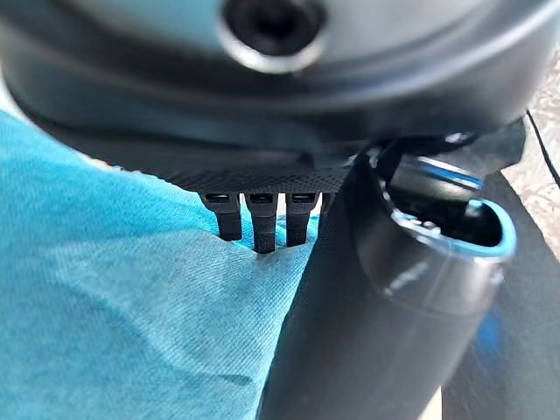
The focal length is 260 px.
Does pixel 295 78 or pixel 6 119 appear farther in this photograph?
pixel 6 119

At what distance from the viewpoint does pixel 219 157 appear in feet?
0.218

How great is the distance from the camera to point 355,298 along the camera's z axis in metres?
0.063

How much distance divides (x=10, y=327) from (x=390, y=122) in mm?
150

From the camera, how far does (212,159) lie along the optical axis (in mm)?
67

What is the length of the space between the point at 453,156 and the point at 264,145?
44mm

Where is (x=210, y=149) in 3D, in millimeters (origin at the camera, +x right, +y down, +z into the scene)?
(-20, -17, 65)

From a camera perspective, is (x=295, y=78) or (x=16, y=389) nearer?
(x=295, y=78)

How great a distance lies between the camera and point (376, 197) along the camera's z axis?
0.060 m

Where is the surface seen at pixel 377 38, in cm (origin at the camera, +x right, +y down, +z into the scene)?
(1.5, -3.2, 4.6)

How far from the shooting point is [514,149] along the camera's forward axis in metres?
0.062

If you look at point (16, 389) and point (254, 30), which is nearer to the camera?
point (254, 30)

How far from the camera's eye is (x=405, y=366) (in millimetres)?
64

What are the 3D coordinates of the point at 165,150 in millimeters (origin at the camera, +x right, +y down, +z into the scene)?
(-31, -17, 65)

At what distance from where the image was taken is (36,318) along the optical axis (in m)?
0.103

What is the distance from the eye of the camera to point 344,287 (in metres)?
0.065

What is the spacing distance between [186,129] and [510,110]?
0.229 feet

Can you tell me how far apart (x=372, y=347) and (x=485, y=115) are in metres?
0.058

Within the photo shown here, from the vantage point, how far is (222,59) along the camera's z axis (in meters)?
0.047

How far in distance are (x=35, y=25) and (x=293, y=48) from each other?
0.138 feet

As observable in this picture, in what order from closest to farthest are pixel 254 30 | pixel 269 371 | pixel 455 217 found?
pixel 254 30 → pixel 455 217 → pixel 269 371

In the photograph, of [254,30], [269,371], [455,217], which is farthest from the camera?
[269,371]

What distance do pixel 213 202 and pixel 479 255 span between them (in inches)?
3.61
